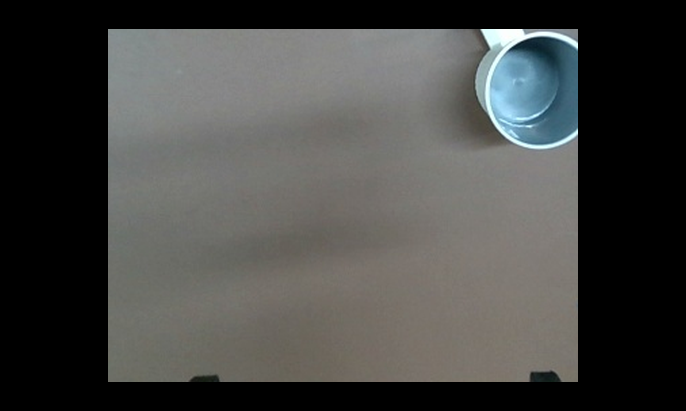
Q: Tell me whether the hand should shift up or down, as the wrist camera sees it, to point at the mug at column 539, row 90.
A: up
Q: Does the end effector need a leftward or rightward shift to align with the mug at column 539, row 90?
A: right
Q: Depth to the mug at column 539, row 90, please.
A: 44.9cm
